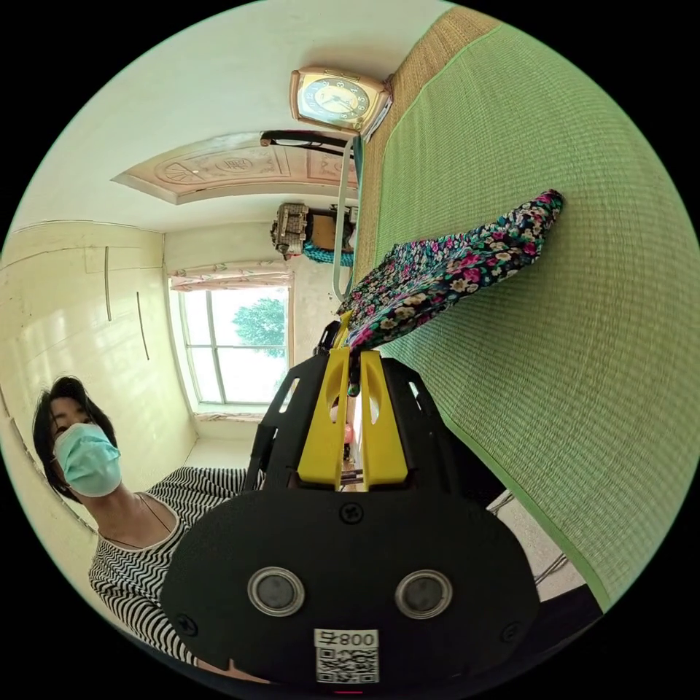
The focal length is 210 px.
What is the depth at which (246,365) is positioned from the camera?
133.09 inches

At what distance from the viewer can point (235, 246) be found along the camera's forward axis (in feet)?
7.957

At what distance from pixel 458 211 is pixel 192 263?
3.607 m

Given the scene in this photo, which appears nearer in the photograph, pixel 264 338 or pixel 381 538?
pixel 381 538

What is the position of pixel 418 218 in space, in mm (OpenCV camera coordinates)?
(143, -302, 376)

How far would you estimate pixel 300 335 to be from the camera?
3.213 meters

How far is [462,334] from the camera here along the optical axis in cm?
27.2

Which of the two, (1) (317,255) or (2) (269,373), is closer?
(1) (317,255)

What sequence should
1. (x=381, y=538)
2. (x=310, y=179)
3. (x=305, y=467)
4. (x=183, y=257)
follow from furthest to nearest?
(x=183, y=257) > (x=310, y=179) > (x=305, y=467) > (x=381, y=538)

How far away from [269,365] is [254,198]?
262.6 cm

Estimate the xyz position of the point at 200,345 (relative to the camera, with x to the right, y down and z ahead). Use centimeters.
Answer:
(-274.6, -18.5, 307.8)

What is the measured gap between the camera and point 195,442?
131.87 inches

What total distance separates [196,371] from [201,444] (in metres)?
1.548

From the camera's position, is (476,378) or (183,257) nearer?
(476,378)

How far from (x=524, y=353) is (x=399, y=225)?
1.489ft

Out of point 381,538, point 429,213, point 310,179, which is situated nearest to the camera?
point 381,538

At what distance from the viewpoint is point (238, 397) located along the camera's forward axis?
3.604 meters

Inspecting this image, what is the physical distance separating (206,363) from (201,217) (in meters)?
2.497

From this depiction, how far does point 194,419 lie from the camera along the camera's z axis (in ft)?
10.877

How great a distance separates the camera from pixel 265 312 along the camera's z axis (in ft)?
10.008

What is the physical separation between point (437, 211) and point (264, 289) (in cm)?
306.9

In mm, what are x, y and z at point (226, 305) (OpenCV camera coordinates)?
(-2068, -829, 2892)

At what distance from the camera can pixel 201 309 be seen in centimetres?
285.0
